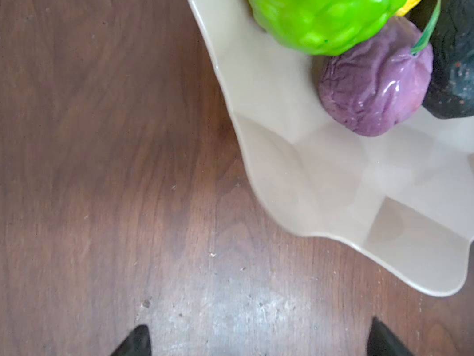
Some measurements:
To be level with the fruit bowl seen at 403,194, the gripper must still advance 92 millimeters.
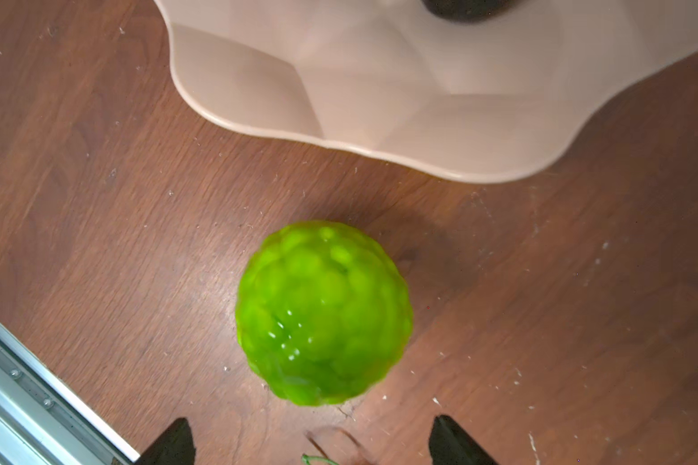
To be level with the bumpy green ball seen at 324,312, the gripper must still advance 22 millimeters.
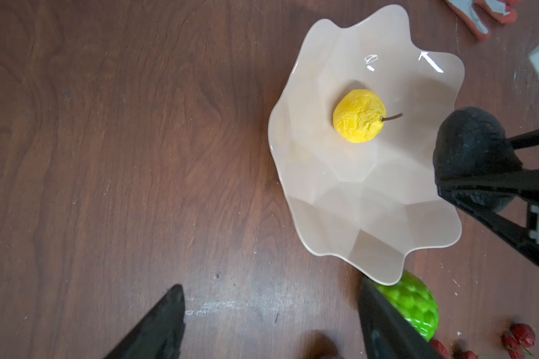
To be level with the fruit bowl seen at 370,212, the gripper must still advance 155 millimeters.
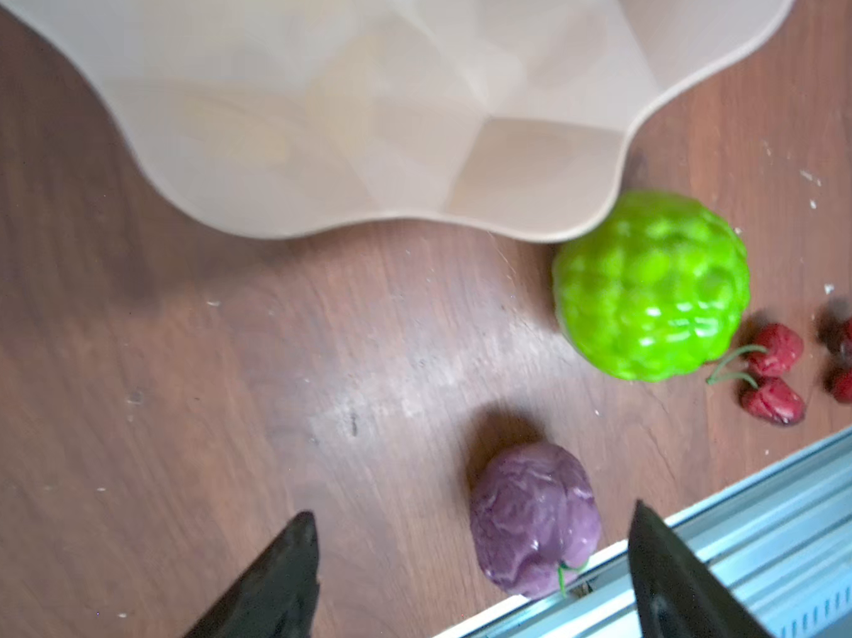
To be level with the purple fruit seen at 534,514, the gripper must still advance 53 millimeters.
